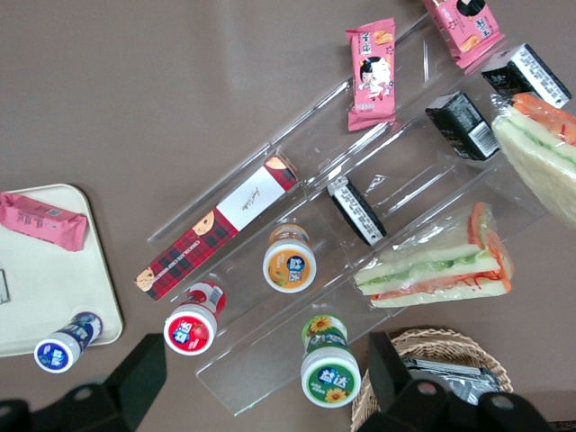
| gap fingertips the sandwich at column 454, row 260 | 18.7 cm |
